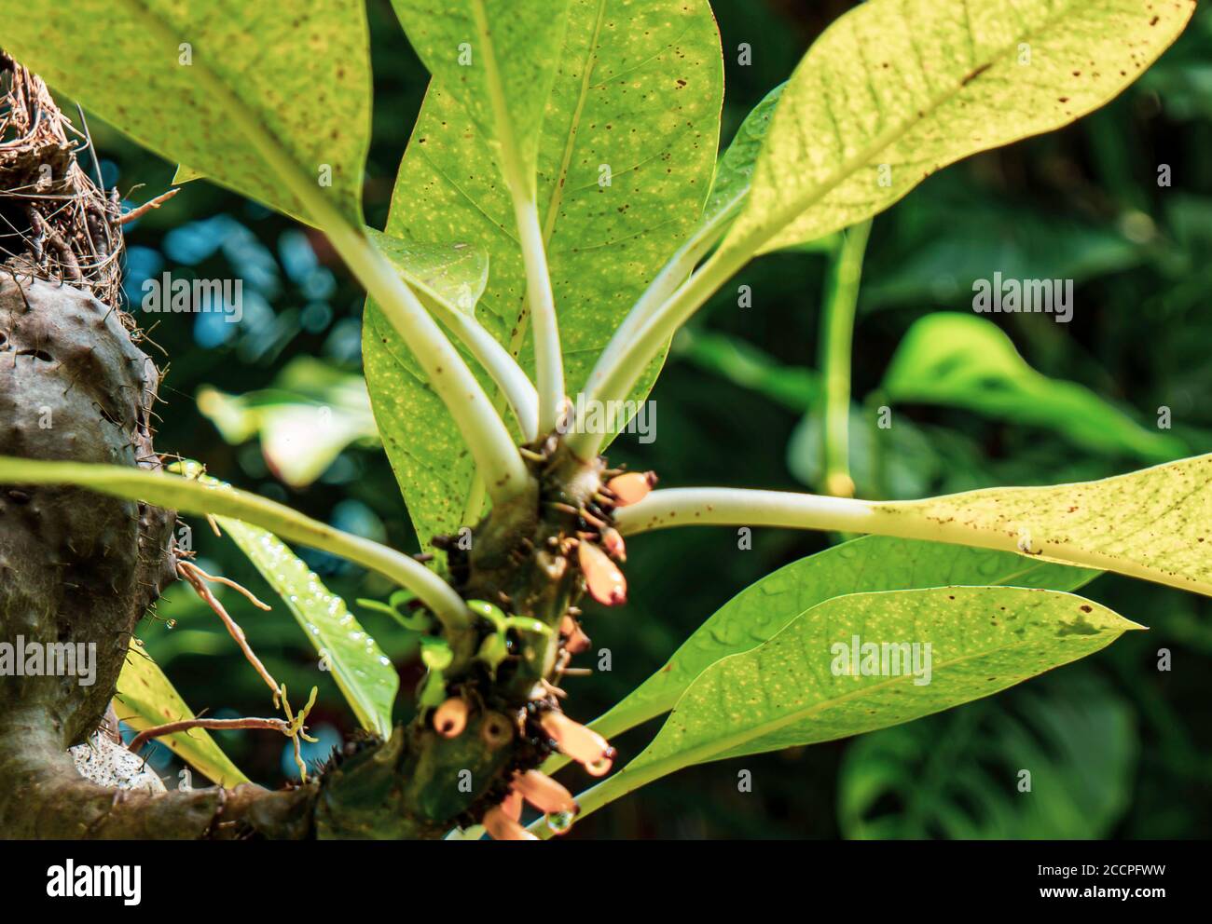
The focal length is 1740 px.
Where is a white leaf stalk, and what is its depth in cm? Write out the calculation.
Pixel: (666, 285)
Endpoints: (571, 440), (746, 190)
Apparent size = √((746 - 571)² + (440 - 190)²) = 305 px
Real size ≈ 5.0 cm
Depth = focal length × real size / apparent size = 1740 × 5.0 / 305 = 28.5 cm
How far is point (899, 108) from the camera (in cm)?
26.8
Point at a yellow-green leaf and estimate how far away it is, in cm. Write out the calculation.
Pixel: (876, 680)
Endpoints: (581, 801), (1104, 607)
Apparent size = √((1104 - 581)² + (801 - 607)²) = 558 px
Real size ≈ 9.4 cm
Depth = focal length × real size / apparent size = 1740 × 9.4 / 558 = 29.3 cm
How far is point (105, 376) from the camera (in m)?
0.298
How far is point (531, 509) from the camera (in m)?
0.253
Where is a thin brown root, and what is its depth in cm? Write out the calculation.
Pixel: (206, 725)
Endpoints: (131, 739), (285, 719)
Apparent size = √((285 - 131)² + (739 - 719)²) = 155 px
Real size ≈ 2.8 cm
Depth = focal length × real size / apparent size = 1740 × 2.8 / 155 = 31.4 cm
